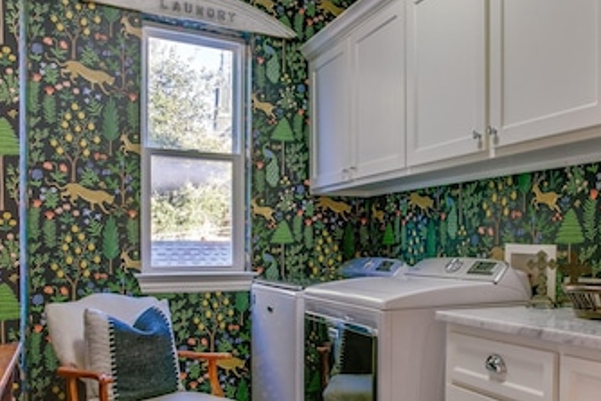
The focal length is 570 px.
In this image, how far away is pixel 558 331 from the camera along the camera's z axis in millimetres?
1361

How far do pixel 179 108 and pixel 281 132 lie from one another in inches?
23.1

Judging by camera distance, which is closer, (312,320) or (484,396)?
(484,396)

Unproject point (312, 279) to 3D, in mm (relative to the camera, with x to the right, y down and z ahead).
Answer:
(77, 455, 3229)

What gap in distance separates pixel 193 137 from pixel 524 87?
6.71 ft

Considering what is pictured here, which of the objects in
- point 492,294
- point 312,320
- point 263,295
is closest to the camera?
point 492,294

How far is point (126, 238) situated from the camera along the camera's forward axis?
3.15 m

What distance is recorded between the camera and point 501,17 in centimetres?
198

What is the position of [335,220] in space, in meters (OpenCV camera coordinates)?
(0.23, 0.13, 3.57)

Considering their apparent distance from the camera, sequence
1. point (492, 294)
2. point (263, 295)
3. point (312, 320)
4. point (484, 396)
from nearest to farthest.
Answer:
1. point (484, 396)
2. point (492, 294)
3. point (312, 320)
4. point (263, 295)

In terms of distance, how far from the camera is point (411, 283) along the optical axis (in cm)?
231

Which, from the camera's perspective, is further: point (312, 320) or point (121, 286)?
point (121, 286)

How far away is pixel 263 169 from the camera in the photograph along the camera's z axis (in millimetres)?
3446

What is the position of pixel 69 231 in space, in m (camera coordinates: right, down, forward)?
(-1.15, 0.17, 3.06)

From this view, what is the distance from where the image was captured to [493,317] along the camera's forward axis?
166cm

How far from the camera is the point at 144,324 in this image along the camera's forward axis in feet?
8.69

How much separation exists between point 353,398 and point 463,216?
1115 millimetres

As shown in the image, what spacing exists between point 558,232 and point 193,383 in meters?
2.14

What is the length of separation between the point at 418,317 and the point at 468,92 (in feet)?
2.85

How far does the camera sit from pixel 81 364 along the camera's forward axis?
2.65 meters

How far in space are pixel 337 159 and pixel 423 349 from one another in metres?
1.47

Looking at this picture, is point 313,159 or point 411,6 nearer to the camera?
point 411,6

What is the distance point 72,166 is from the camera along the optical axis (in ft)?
10.2
